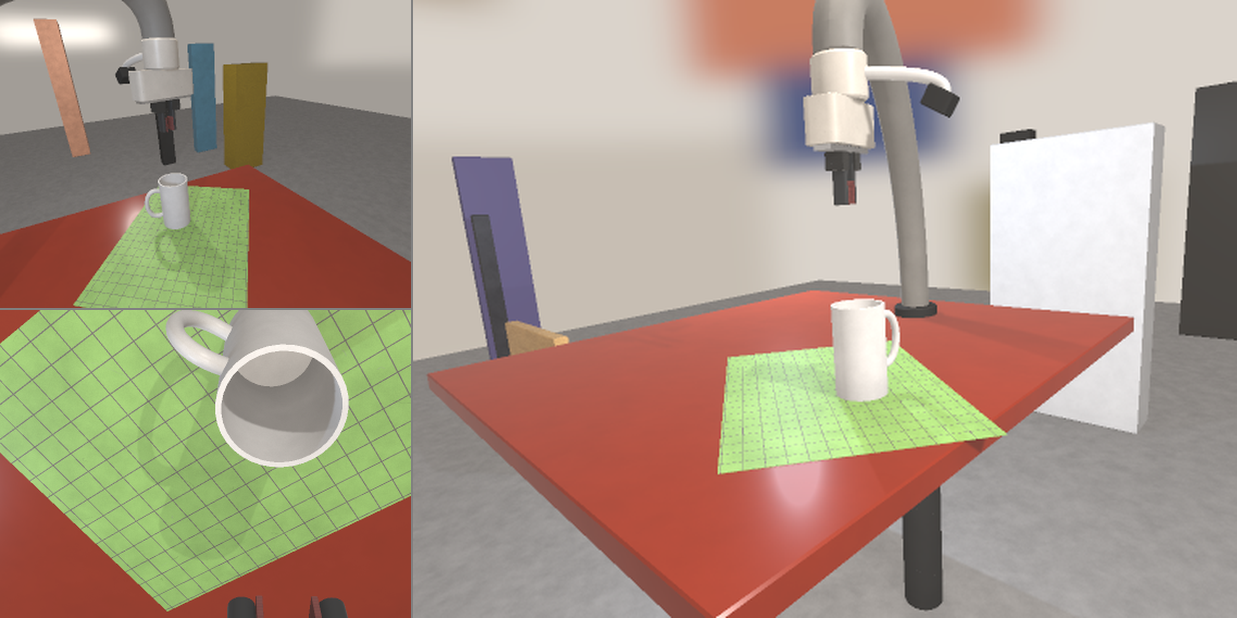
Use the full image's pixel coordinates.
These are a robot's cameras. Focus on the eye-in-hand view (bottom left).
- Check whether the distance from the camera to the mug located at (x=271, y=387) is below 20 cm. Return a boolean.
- False
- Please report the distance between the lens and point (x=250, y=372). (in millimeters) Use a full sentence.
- Point (x=250, y=372) lies at roughly 334 mm from the camera.
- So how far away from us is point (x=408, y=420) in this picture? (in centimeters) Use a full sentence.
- Relative to the camera, point (x=408, y=420) sits at a depth of 34.6 cm.
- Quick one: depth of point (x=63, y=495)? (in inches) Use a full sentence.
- Point (x=63, y=495) has a depth from the camera of 16.1 in.
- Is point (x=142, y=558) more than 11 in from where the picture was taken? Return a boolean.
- True
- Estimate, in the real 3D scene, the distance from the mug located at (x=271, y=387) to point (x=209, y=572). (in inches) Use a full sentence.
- A straight line from the mug located at (x=271, y=387) to point (x=209, y=572) would be 7.7 in long.
